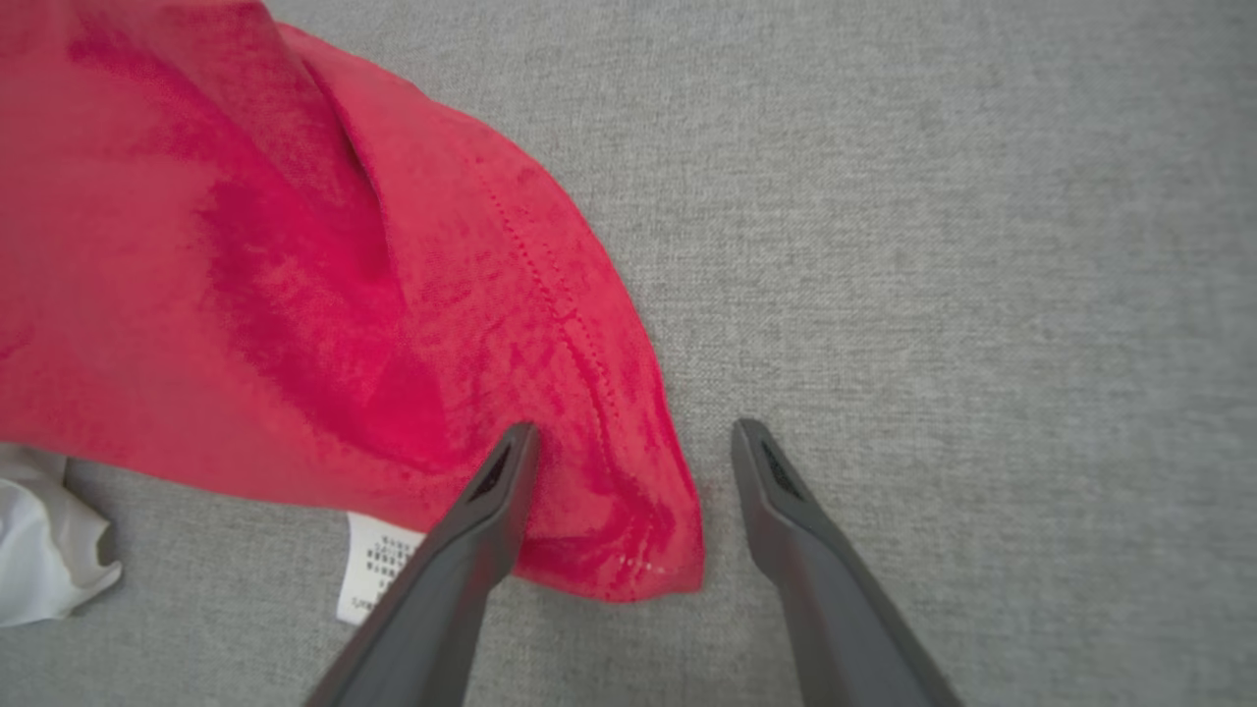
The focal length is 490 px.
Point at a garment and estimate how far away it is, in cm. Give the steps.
Position in the image: (311, 291)
Edges: (294, 502), (407, 84)
Apparent span = sqrt((407 - 294)**2 + (502 - 84)**2) = 433 px
Actual span ~ 10.5 cm
Distance = focal length * actual span / apparent span = 490 * 10.5 / 433 = 11.9 cm
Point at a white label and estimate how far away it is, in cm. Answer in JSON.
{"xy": [381, 543], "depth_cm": 10.2}
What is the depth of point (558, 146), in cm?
12.4
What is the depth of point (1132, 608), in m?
0.072
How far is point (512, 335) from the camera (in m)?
0.103
